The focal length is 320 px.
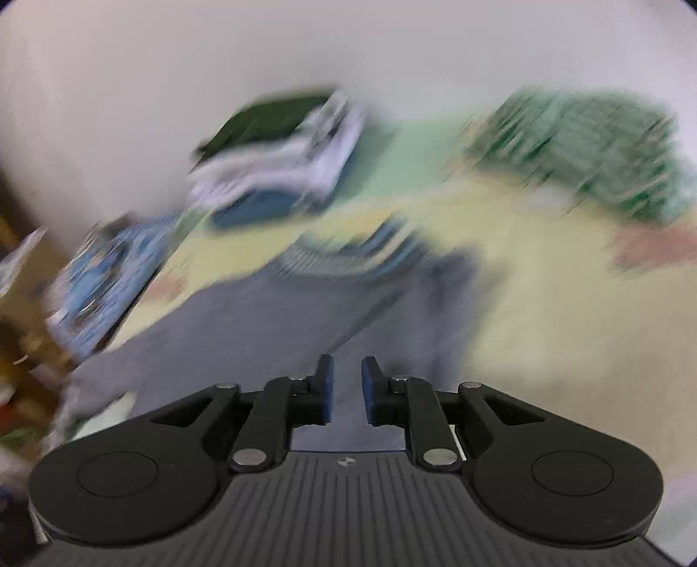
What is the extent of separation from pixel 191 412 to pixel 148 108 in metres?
0.85

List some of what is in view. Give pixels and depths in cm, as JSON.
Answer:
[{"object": "green striped garment", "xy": [579, 152], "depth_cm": 25.0}]

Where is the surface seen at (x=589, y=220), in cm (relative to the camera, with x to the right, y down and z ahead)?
(22.2, -6.0, 23.4)

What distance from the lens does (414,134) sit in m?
0.47

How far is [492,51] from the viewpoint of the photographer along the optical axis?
0.37 meters

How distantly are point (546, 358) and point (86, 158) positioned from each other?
1310 mm

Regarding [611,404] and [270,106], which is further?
[270,106]

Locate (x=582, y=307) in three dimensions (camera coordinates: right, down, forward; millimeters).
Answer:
(168, 16, 189)

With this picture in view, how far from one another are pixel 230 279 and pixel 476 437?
33.6cm

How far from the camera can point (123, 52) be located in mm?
480

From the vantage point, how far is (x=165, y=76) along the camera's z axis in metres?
0.53

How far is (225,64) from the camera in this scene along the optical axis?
0.50 metres

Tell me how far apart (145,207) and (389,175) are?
898mm

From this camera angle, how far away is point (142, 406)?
0.27 m

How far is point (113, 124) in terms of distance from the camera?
26.23 inches

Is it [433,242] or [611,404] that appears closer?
[611,404]

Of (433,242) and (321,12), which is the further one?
(321,12)

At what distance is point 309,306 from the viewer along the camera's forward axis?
0.909 feet
